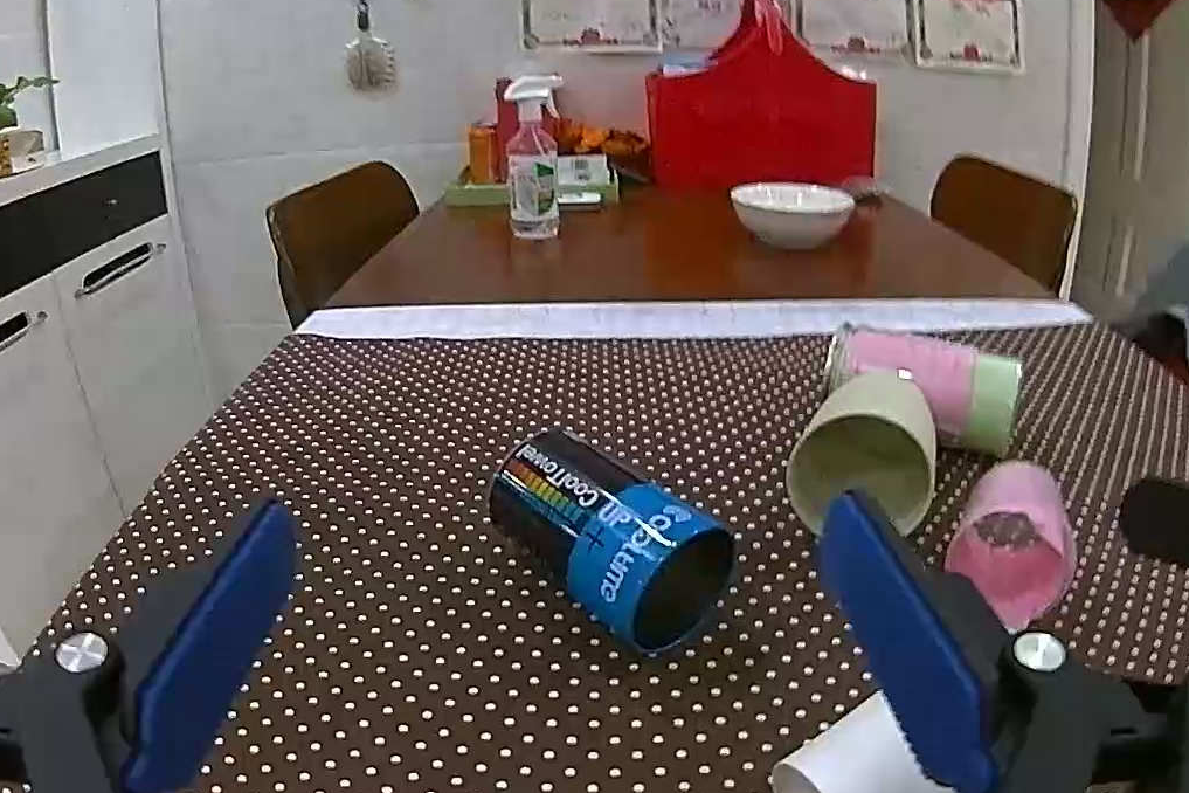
If the pink cup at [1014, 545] were pushed directly away from the centre of the photo, which way would it move in the image, right or left? right
Would a gripper entering from the right border of the photo reach the pink cup sooner than one entering from the left border? yes
